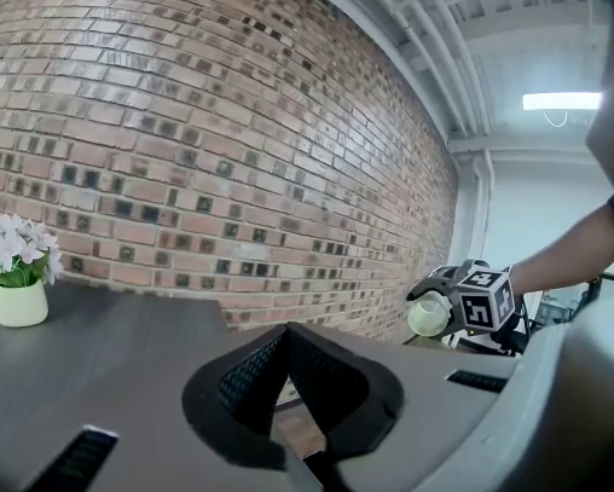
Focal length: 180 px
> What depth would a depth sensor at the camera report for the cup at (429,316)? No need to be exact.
0.31 meters
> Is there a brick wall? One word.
Yes
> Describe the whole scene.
A long brick wall runs behind a dark grey surface, with white flowers in a pale pot at the left. Black gripper jaws are in the foreground, and at the right an arm reaches in beside a device with black-and-white markers and a pale, rounded object. A bright ceiling light and white pipes are visible at the upper right.
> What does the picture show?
A wrist or gripper camera looks across a dark tabletop toward a brick wall, with a potted plant on the left and a person's arm with a gripper device on the right.
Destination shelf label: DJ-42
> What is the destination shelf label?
The destination shelf label is DJ-42.
